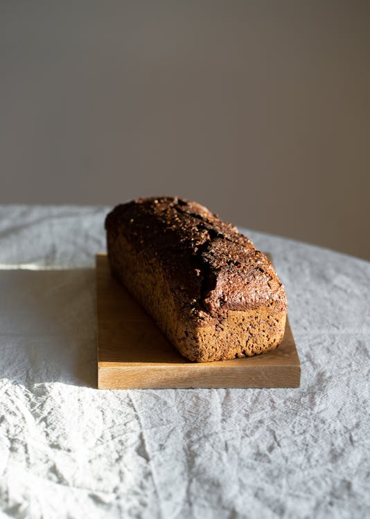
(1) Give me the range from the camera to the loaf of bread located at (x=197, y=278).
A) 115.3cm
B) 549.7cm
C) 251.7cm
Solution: A)
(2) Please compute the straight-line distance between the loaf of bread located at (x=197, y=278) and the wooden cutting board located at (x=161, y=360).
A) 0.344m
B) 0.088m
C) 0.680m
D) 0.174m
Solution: B)
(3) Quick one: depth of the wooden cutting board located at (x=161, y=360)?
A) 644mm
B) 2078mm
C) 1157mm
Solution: C)
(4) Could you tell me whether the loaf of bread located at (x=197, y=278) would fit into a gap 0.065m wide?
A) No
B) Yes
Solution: A)
